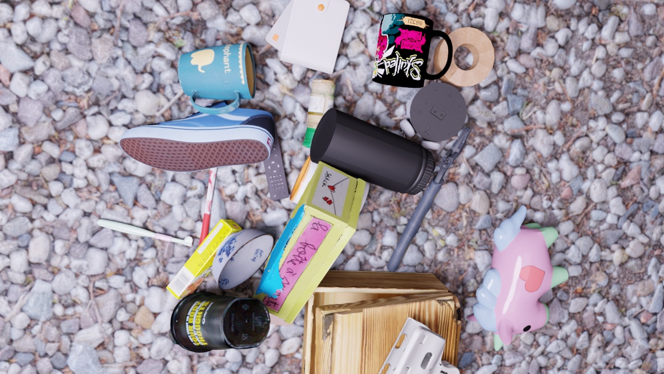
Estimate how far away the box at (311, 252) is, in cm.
70.1
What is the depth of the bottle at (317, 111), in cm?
76.8
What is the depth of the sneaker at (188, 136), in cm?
75.2
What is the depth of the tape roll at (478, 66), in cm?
78.3
